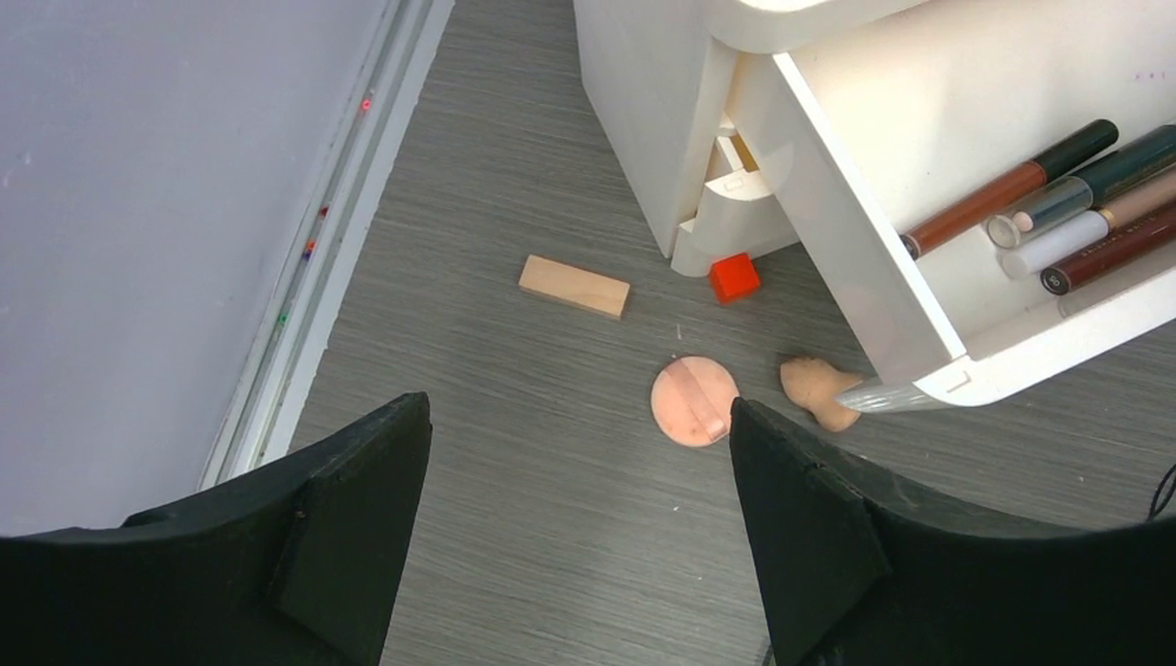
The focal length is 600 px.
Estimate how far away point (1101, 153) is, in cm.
26.2
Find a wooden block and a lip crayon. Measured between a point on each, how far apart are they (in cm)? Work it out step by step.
Wooden block: pixel (556, 280), depth ≈ 42.0 cm
Lip crayon: pixel (1083, 144), depth ≈ 25.3 cm
Gap in the image plane ≈ 23.8 cm
Depth gap = 42.0 - 25.3 = 16.7 cm
Distance = √(gap in the image plane² + depth gap²) = √(23.8² + 16.7²) = 29.1 cm
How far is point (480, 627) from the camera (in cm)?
38.5
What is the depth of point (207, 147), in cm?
39.0
